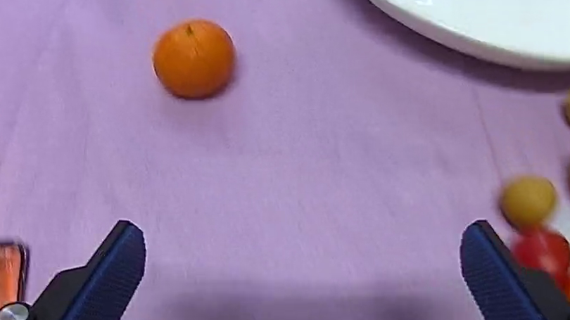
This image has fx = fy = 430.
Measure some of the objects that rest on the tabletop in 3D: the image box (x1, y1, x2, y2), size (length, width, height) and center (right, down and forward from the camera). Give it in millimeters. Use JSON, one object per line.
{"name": "orange fruit", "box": [153, 20, 235, 99], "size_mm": [42, 32, 28], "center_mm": [-48, -50, 222]}

